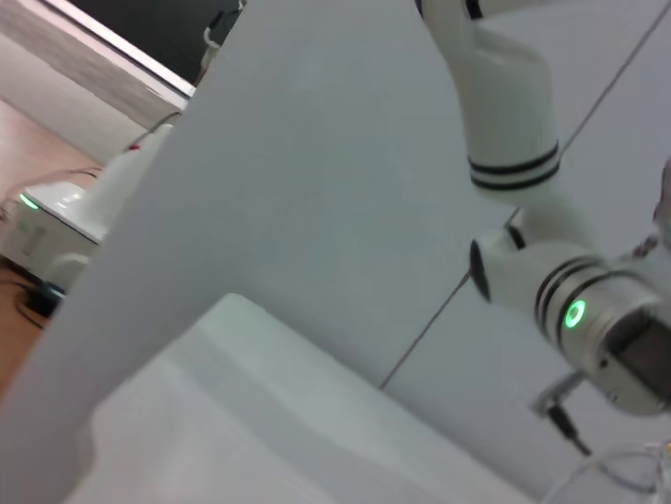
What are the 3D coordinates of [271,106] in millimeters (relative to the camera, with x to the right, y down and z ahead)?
(-63, -142, 635)

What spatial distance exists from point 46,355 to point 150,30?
2.47 m

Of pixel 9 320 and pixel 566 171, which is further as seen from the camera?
pixel 9 320

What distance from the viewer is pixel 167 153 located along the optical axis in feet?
2.12

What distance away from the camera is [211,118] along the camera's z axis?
63.8cm

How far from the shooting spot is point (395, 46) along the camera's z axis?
0.62 m

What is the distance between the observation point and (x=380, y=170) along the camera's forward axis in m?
0.65

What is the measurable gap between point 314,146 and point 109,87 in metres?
2.53

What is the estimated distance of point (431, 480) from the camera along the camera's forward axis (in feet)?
1.80

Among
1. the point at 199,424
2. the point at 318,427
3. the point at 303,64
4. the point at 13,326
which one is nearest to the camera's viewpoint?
the point at 199,424

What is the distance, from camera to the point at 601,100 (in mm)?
637

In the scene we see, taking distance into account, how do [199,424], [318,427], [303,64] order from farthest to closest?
[303,64]
[318,427]
[199,424]

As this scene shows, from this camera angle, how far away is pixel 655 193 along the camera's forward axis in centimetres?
65.6

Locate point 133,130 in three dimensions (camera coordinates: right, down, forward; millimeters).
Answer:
(-863, -521, 2793)

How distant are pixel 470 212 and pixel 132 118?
2531mm

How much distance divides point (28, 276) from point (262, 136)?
889mm

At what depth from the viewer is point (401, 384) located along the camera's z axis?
68.5 centimetres

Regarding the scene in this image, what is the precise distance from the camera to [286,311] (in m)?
0.67

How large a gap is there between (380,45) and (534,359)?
14.03 inches

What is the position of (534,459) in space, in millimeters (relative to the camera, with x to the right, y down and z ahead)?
(213, 222, 695)

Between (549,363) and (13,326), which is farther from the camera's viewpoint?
(13,326)

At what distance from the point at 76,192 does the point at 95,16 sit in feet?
5.82
